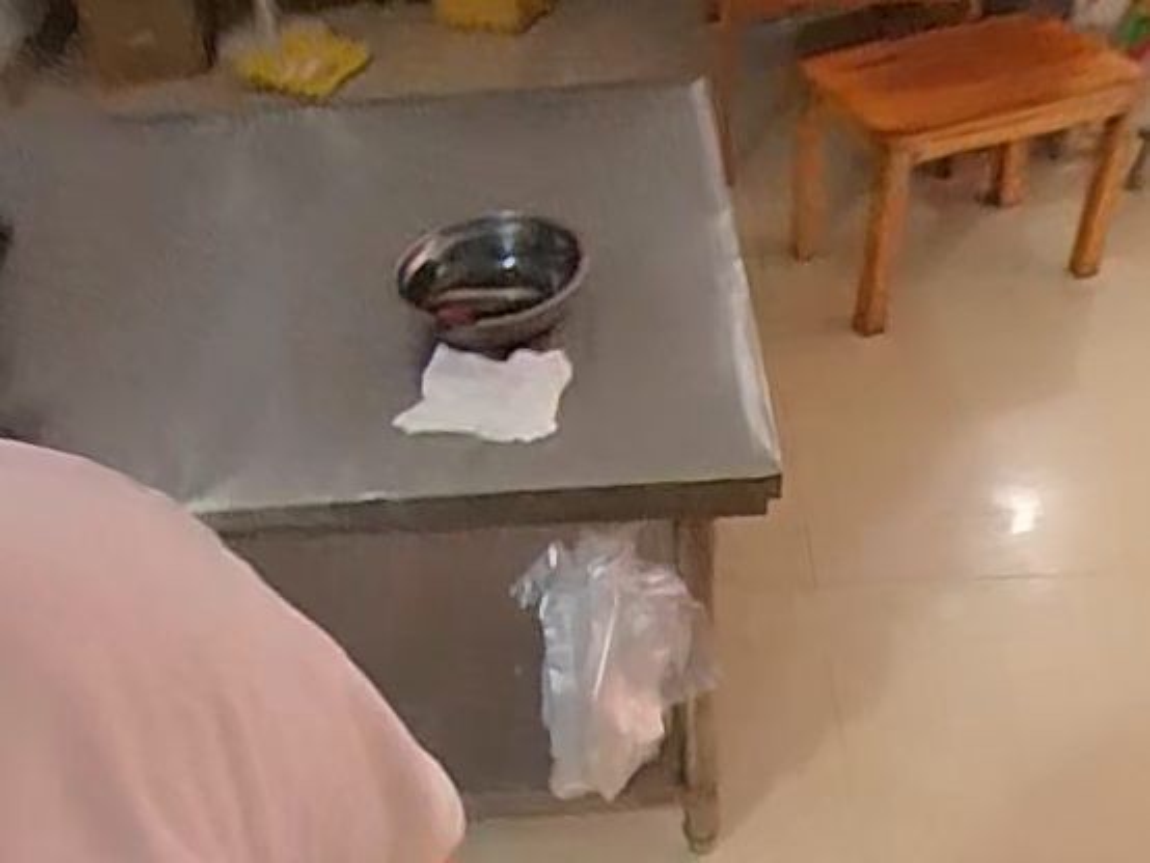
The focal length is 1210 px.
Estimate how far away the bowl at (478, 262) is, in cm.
130.5
